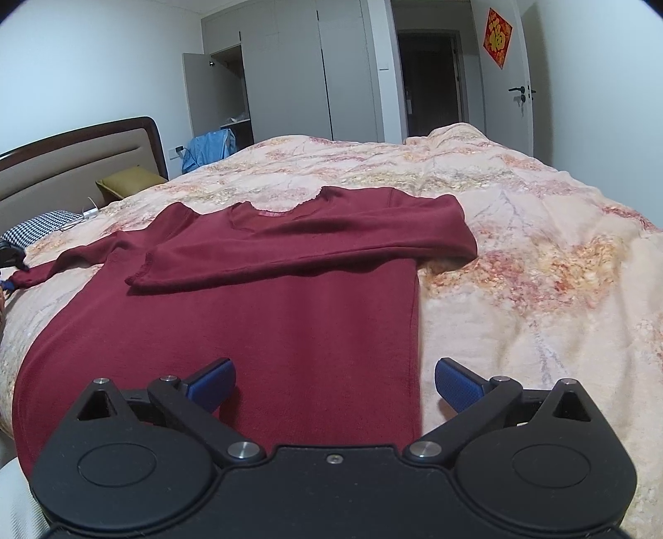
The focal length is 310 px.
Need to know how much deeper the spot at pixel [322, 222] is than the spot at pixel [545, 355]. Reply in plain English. 161 millimeters behind.
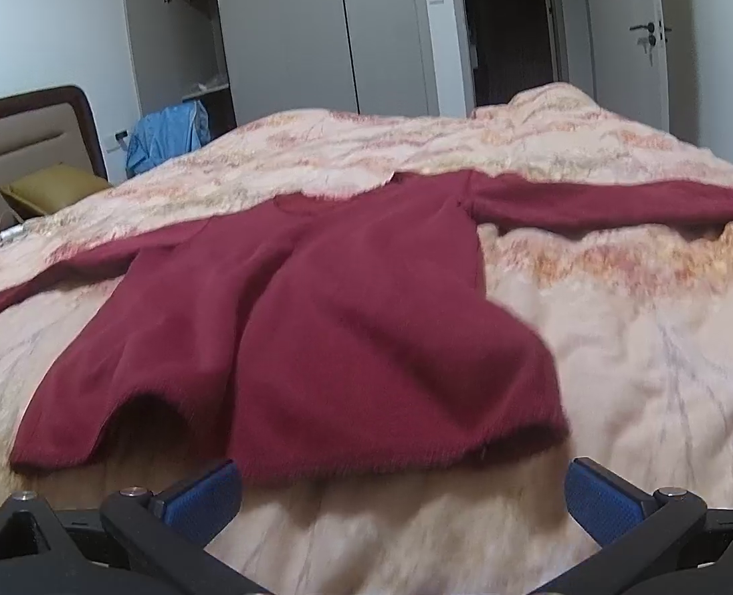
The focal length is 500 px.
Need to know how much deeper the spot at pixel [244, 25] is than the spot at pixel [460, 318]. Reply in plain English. 2521 millimeters behind.
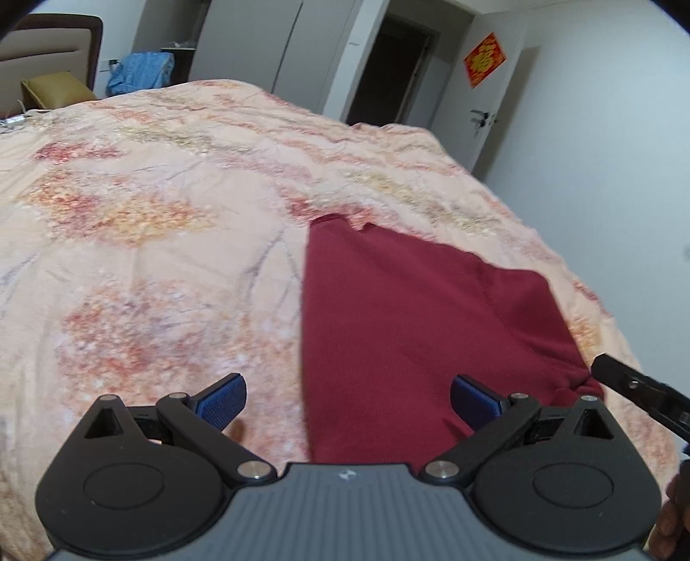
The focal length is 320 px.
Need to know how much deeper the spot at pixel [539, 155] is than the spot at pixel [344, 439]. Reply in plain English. 1645 millimeters behind.
